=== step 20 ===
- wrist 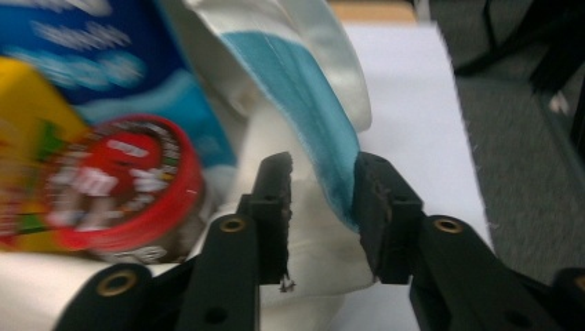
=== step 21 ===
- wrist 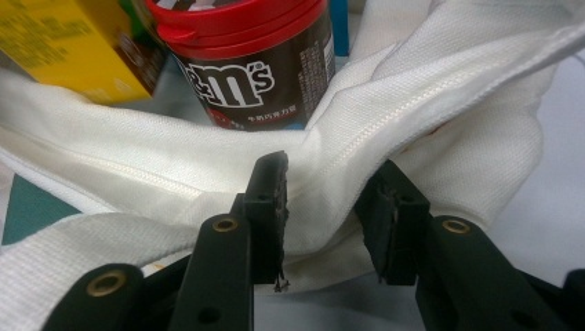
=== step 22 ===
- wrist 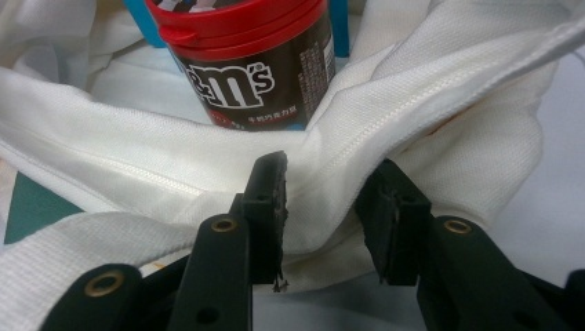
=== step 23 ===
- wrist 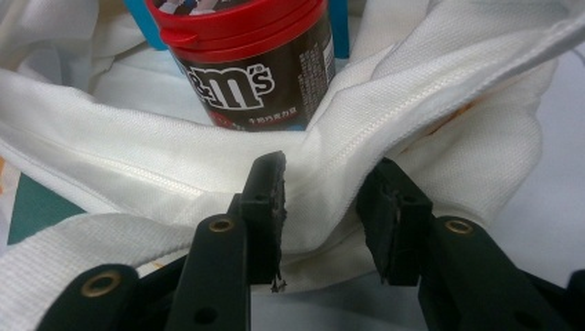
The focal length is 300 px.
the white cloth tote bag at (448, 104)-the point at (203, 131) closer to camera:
the white cloth tote bag at (448, 104)
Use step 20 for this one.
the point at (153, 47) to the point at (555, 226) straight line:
111.2 centimeters
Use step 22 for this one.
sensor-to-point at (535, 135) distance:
8.5 centimeters
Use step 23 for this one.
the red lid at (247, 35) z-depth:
9.1 centimeters
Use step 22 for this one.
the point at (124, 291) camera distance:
4.6 centimeters
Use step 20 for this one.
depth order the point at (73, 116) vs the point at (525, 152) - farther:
the point at (525, 152)
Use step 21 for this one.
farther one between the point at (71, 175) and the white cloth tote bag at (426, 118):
the point at (71, 175)
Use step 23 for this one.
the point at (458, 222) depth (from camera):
6.5 centimeters
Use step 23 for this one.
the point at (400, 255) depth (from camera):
7.0 centimeters
